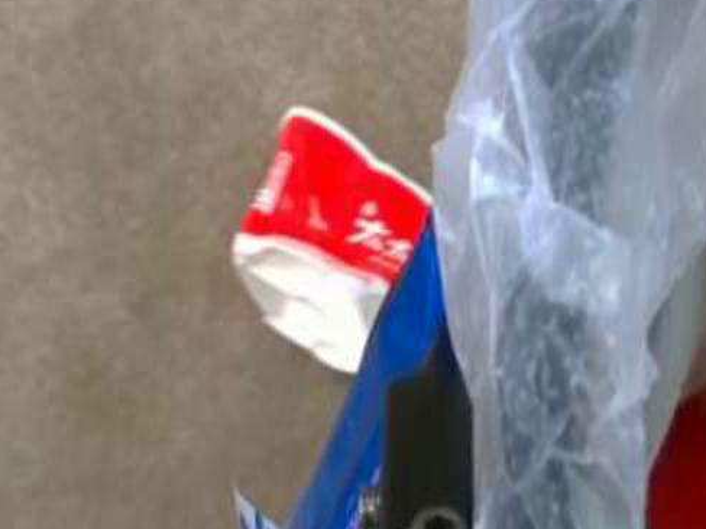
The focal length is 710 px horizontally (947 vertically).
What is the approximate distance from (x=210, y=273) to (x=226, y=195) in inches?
1.80

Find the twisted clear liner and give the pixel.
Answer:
(559, 315)

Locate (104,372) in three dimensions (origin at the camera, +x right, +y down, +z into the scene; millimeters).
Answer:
(-150, 50, 440)

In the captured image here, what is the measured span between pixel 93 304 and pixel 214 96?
0.143 m

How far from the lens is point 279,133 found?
20.34 inches

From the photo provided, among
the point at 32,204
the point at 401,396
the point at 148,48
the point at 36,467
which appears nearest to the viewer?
the point at 401,396

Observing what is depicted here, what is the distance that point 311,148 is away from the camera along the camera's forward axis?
18.52 inches

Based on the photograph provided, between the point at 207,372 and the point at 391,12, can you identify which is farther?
the point at 391,12

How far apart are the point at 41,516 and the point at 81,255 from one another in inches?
4.91

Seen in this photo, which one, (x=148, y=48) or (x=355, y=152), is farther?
(x=148, y=48)

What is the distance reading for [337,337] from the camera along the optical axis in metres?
0.434

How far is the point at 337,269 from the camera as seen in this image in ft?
1.410

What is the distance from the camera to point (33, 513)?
1.362 feet

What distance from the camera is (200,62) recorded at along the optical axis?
53.2cm

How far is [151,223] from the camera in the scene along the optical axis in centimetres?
47.8

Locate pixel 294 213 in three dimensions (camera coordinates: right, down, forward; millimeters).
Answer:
(-35, -23, 452)

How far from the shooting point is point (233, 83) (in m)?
0.528

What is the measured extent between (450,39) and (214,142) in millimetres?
195
